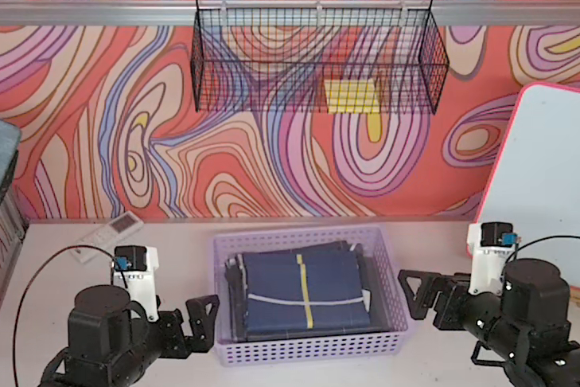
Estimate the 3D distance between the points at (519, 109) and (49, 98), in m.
0.796
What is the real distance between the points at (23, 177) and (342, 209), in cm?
66.0
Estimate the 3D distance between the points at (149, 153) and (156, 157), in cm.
1.5
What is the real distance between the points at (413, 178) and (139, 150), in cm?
55.3
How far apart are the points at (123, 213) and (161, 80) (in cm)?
32.0
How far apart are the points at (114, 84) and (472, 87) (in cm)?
63.6
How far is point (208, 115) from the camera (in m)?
1.085
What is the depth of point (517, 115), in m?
0.913
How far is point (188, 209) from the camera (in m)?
1.241
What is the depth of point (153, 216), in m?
1.235
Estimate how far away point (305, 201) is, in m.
1.237
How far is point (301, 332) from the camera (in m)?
0.999
